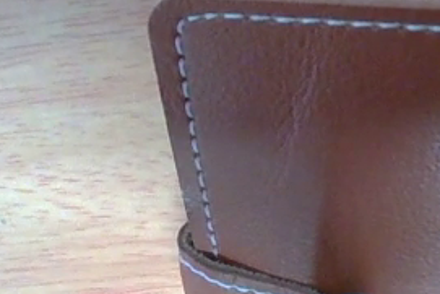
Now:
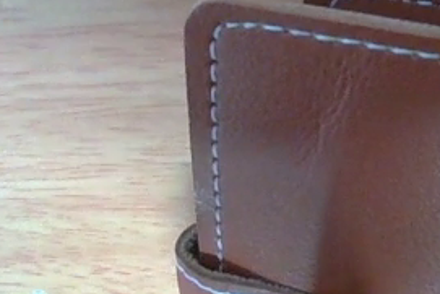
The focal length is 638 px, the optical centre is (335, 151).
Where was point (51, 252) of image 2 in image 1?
out of view
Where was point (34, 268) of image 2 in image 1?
out of view
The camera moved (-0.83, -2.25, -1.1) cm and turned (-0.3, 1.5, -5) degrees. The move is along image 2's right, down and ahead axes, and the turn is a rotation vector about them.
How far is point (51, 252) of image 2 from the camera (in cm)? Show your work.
Same point in image 1: out of view, so can't triangulate
Estimated depth ~ 12.1 cm
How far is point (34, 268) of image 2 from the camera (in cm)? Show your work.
Same point in image 1: out of view, so can't triangulate
Estimated depth ~ 12.4 cm
